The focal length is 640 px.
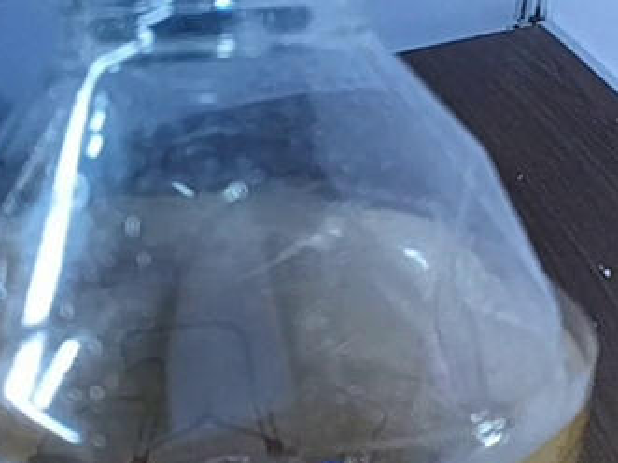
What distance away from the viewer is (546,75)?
2.218ft

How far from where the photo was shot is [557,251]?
51.0 centimetres

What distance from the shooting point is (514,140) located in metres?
0.606

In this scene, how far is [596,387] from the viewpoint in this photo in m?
0.425

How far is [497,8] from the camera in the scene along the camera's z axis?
2.584 ft

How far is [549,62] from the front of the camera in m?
0.696

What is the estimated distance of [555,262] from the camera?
502mm

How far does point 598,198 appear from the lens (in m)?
0.546
